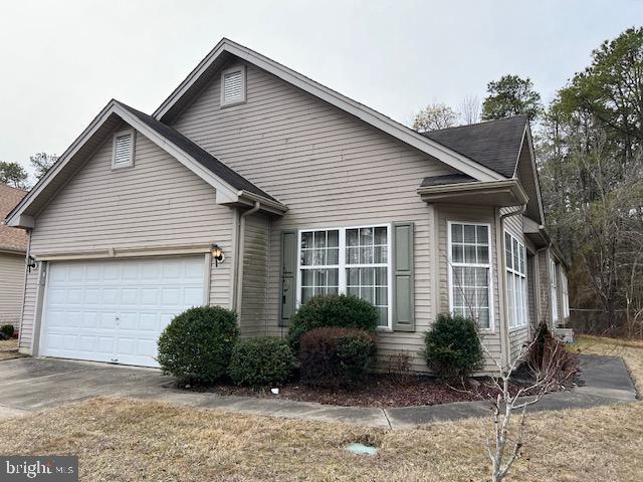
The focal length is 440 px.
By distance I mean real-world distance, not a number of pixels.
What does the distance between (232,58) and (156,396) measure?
767cm

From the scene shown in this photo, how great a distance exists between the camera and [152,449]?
427 centimetres

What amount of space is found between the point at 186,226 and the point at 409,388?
519 centimetres

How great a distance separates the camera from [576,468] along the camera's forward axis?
3.95 metres

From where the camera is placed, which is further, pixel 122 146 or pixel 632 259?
pixel 632 259

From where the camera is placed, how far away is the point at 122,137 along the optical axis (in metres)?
9.72

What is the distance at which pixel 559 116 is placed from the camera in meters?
25.5

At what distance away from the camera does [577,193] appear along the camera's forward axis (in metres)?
24.4

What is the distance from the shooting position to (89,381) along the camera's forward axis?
25.2 feet

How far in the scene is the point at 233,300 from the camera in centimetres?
809

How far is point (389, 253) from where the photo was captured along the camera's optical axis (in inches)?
317

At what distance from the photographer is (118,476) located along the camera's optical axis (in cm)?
365

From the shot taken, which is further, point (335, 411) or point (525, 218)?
point (525, 218)

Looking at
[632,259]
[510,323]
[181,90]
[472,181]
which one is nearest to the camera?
[472,181]

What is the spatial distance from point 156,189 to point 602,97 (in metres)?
25.7

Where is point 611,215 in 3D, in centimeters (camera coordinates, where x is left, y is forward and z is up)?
(-1330, 2017, 118)

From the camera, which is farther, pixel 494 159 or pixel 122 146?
pixel 122 146

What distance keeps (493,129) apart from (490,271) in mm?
3734

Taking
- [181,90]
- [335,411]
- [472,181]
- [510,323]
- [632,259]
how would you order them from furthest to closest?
1. [632,259]
2. [181,90]
3. [510,323]
4. [472,181]
5. [335,411]

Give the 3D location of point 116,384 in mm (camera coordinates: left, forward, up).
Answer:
(3461, 7402, -2412)

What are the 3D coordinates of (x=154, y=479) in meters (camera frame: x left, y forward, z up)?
(1.37, 3.60, -1.95)

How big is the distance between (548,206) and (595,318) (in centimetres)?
685

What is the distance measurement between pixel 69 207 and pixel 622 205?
73.1 feet
